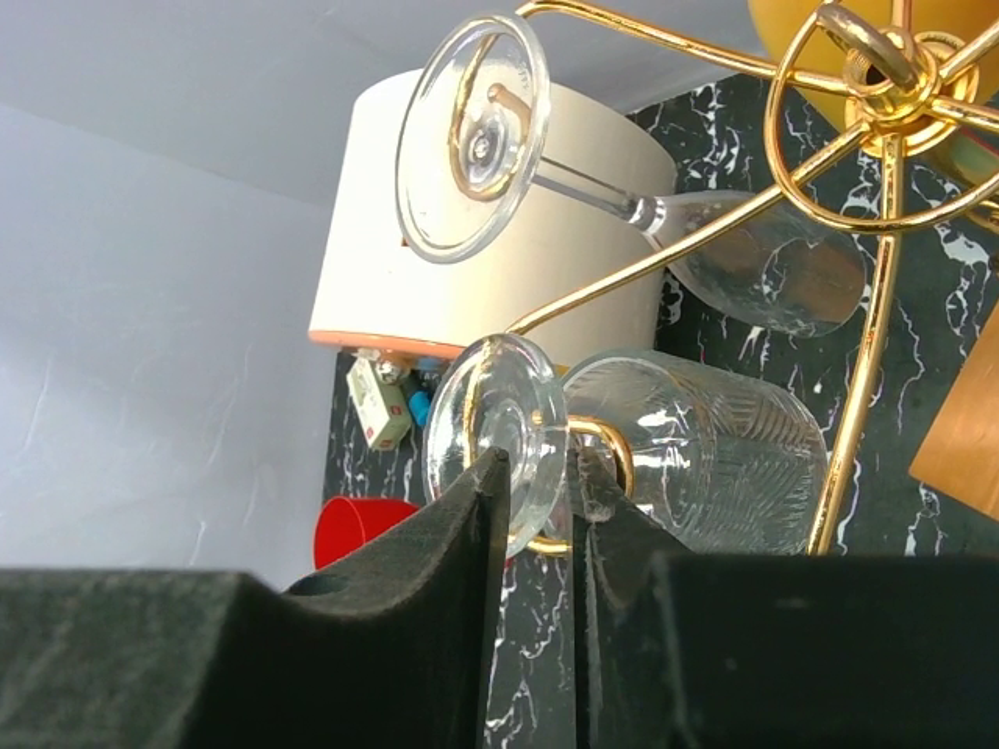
> Does the TCP fall short of the red cup near (362, 511) after 9.5 cm along its heading?
yes
> To get my fingers lined up with the red cup near (362, 511), which way and how far do I move sideways? Use a full sentence.
Laterally, the red cup near (362, 511) lies away from the gripper tips by 16 cm to the left.
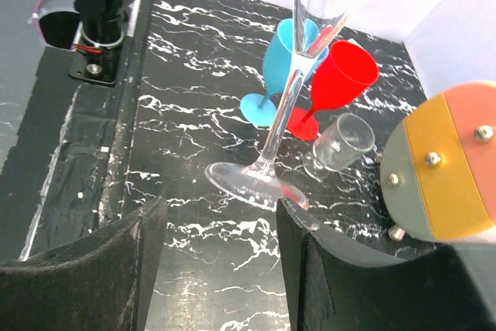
> Does the TCP fall short of the round cream-and-orange drawer box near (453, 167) after 7 cm along its heading?
yes
> To get my fingers lined up with the round cream-and-orange drawer box, which way and how far do I move sideways? Use a full sentence.
Laterally, the round cream-and-orange drawer box lies away from the gripper tips by 32 cm to the right.
